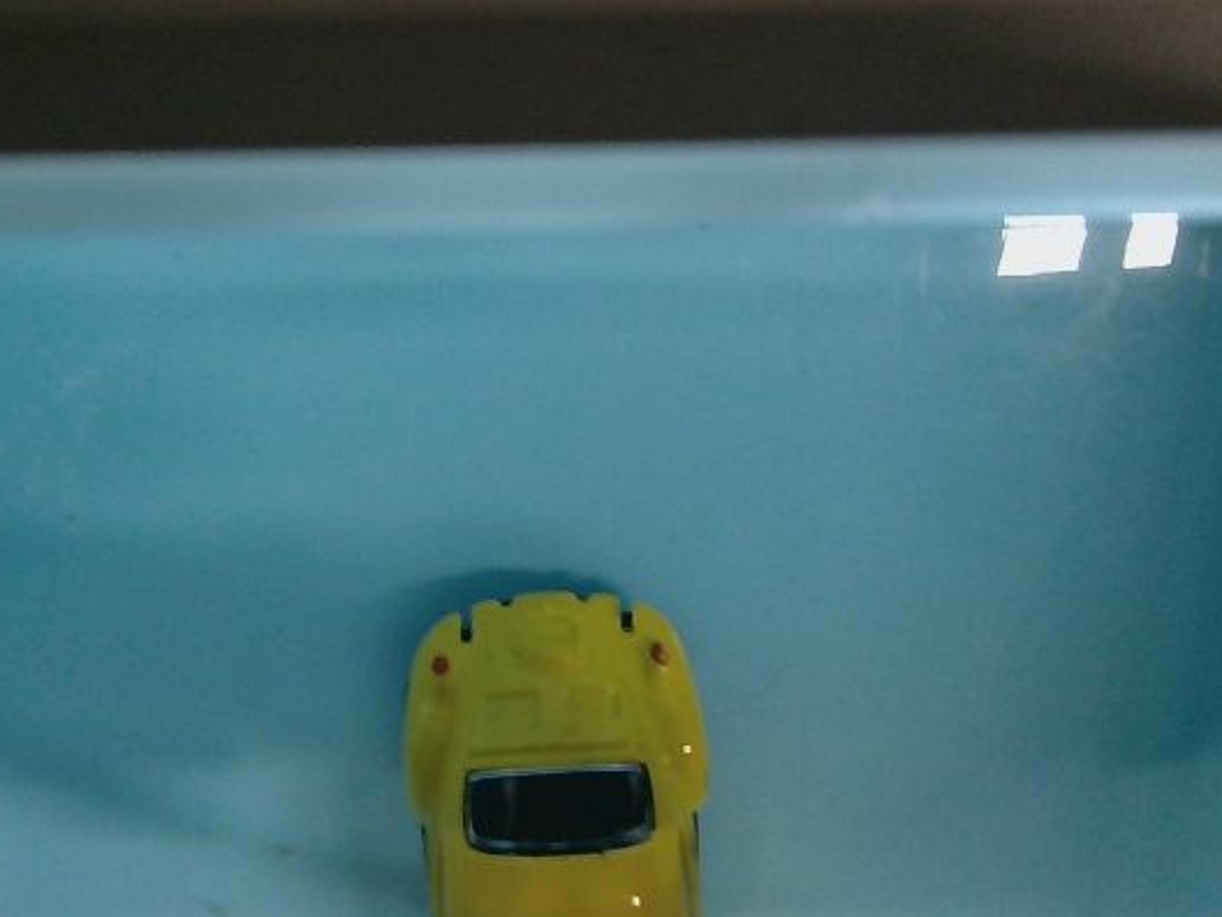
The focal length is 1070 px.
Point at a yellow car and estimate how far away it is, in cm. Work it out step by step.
Pixel: (554, 744)
Edge pixels: (408, 787), (707, 787)
Apparent size = 707 - 408 = 299 px
Actual size ≈ 4.4 cm
Distance = focal length * actual size / apparent size = 1070 * 4.4 / 299 = 15.7 cm
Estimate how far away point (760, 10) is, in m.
0.149
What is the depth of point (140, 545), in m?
0.173
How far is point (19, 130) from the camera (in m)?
0.155
